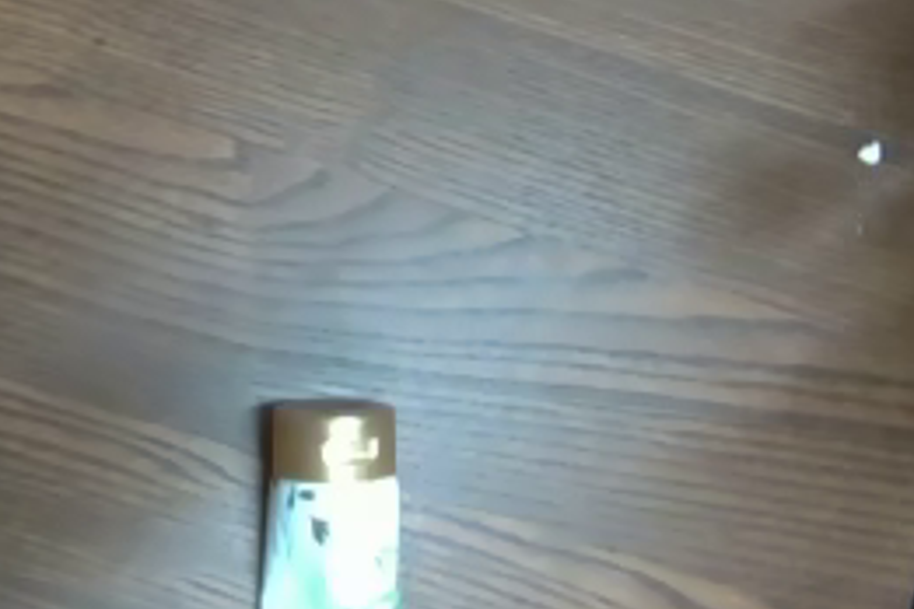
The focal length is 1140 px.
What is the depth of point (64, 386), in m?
0.457
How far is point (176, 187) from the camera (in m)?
0.475
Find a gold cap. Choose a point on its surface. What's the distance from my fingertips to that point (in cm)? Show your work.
Where the fingertips would meet: pixel (278, 604), depth ≈ 9.5 cm
Gold cap: pixel (327, 439), depth ≈ 43.0 cm
Ahead = object depth - fingertip depth = 43.0 - 9.5 = 33.5 cm
Right of the fingertips ≈ 1.5 cm
Down from the fingertips ≈ 5.6 cm
Distance = √(ahead² + right² + down²) = √(33.5² + 1.5² + 5.6²) = 34.0 cm
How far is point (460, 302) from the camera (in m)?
0.484
